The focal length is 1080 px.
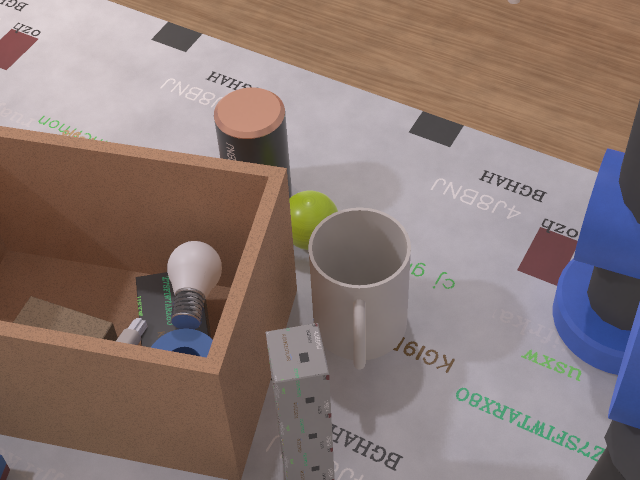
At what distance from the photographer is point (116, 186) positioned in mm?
929

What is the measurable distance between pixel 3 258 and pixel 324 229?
333 millimetres

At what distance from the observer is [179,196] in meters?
0.920

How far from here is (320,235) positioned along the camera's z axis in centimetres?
92.5

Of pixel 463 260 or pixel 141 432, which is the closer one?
pixel 141 432

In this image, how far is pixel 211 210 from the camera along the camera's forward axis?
36.43 inches

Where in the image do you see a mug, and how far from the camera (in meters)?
(360,261), 0.983 meters

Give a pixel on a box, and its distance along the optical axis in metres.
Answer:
(302, 402), 0.752 metres

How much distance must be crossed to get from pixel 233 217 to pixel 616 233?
31.8 centimetres

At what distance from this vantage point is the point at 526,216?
1.057 meters

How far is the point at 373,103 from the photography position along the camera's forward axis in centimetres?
116.2

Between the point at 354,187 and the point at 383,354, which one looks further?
the point at 354,187

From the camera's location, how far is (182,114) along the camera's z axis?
1.162 m

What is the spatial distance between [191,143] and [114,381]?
1.287ft

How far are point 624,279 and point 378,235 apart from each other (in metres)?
0.212

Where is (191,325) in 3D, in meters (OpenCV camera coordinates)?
(-0.106, 0.070, 0.885)

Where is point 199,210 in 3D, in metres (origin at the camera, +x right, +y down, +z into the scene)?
(-0.104, -0.025, 0.929)

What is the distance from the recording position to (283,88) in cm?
118.2
